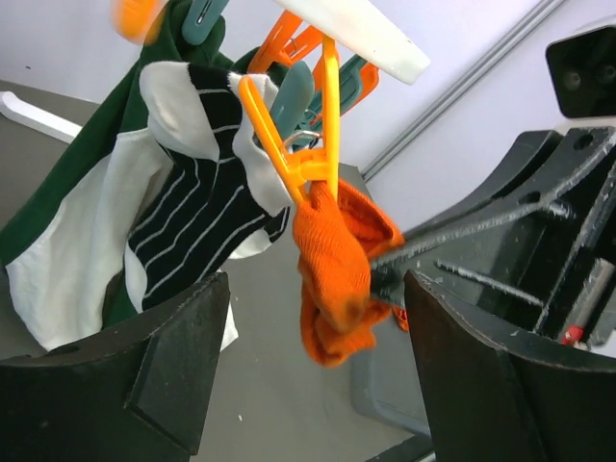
Out of the orange sock at 332,260 and the spot at 473,29, which is closer in? Return JSON.
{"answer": "orange sock at 332,260"}
In this picture, how far from the camera is the spot at 336,291 (cm)? Return JSON.
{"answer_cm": 14.8}
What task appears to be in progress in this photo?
Handling laundry on a clip hanger
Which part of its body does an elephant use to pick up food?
An elephant uses its trunk to pick up food.
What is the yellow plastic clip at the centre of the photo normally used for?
Holding items up to hang
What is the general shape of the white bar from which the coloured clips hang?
Long and narrow
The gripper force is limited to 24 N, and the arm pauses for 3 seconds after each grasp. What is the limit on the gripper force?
The gripper force is limited to 24 N.
